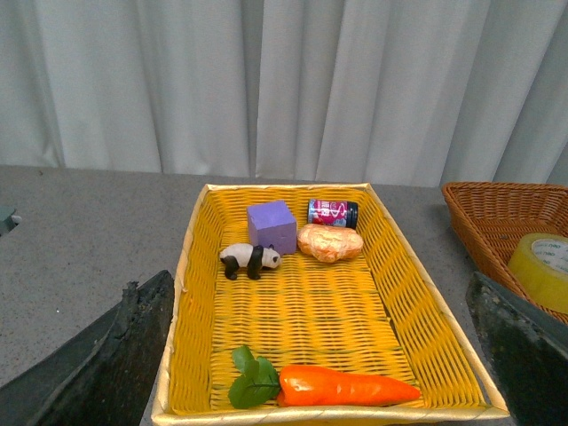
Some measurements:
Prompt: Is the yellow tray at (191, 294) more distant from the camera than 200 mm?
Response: yes

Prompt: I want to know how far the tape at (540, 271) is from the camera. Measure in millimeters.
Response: approx. 448 mm

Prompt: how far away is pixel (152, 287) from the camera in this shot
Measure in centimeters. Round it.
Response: approx. 9 cm

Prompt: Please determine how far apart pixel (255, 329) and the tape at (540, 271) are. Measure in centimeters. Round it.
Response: approx. 37 cm

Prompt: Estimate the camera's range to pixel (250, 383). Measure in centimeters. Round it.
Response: approx. 31 cm

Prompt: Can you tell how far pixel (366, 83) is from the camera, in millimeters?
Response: approx. 624 mm

